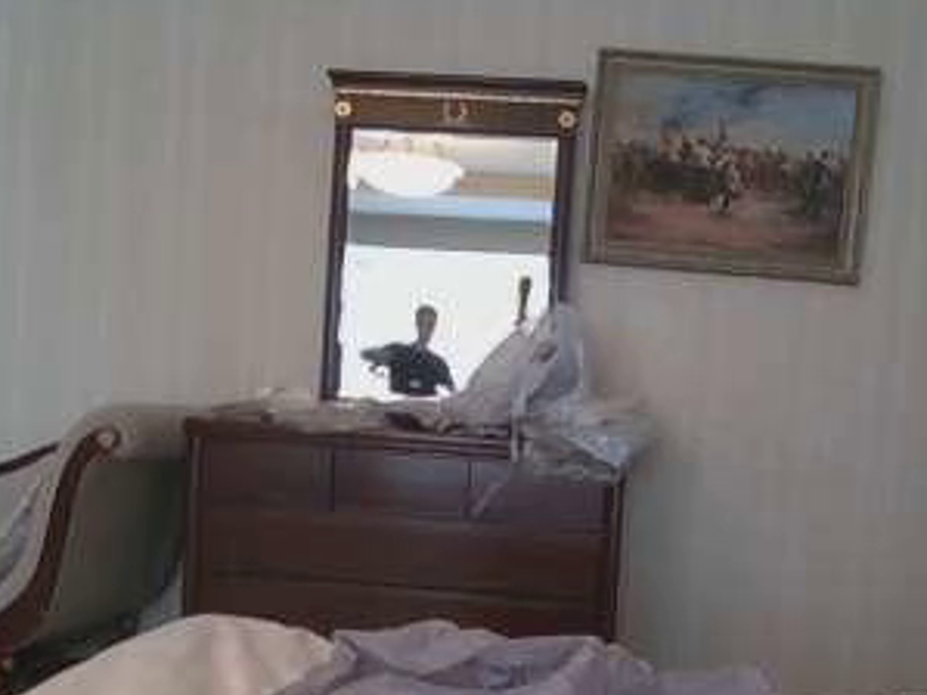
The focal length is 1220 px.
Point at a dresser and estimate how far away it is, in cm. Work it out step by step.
Position in the image: (314, 529)
Endpoints: (187, 518), (620, 549)
Apparent size = √((620 - 187)² + (549 - 518)²) = 434 px
Physical size ≈ 114.1 cm
Depth = focal length · physical size / apparent size = 1220 · 114.1 / 434 = 320.7 cm
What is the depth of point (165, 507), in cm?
345.1
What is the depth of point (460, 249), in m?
3.549
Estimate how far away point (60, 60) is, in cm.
361.3
